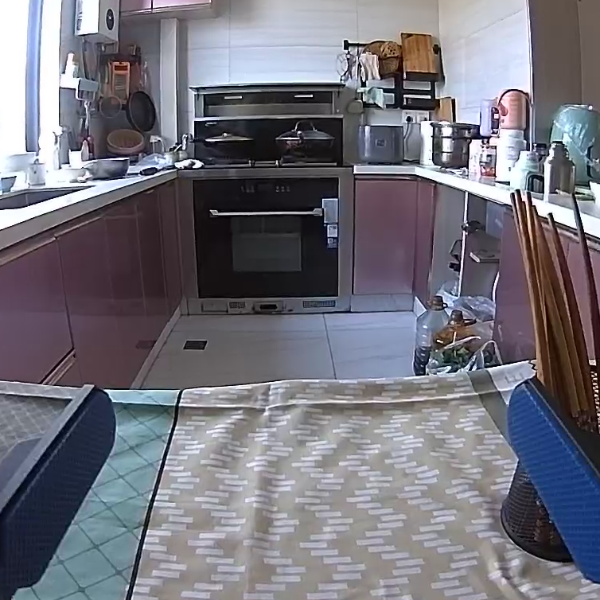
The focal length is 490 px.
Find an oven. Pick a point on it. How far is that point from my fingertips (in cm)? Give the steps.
Where the fingertips would meet: pixel (310, 376), depth: about 13.1 cm
Oven: pixel (269, 233), depth: about 255.7 cm
Ahead = object depth - fingertip depth = 255.7 - 13.1 = 242.6 cm
Right of the fingertips: about -21.6 cm
Down from the fingertips: about -11.1 cm
Total distance = sqrt(ahead^2 + right^2 + down^2) = sqrt(242.6^2 + (-21.6)^2 + (-11.1)^2) = 243.8 cm
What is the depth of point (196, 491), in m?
0.305
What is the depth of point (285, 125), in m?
2.726
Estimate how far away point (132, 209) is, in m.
1.829
